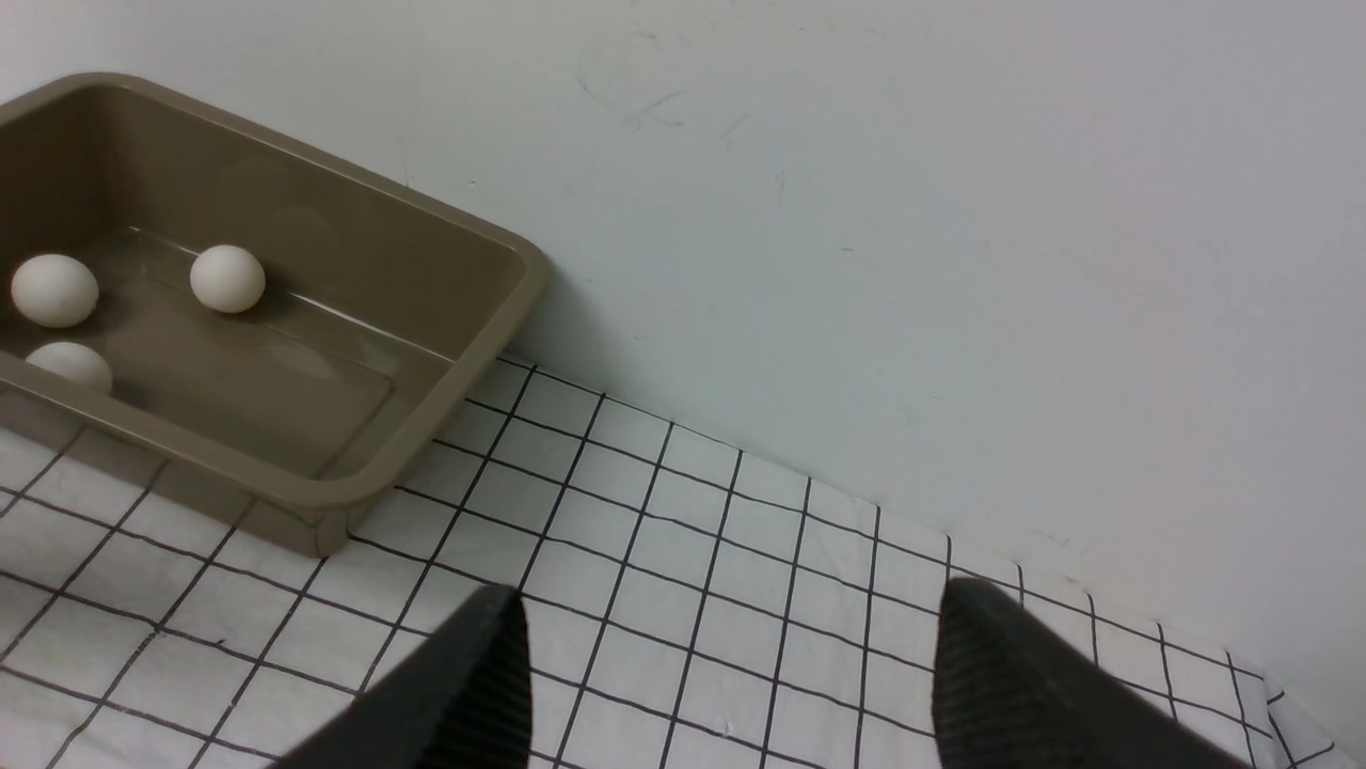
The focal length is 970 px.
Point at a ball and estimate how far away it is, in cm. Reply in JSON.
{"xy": [54, 289], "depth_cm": 52.4}
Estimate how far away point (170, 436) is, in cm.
41.3
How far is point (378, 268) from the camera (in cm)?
59.7
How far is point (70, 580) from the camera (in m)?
0.450
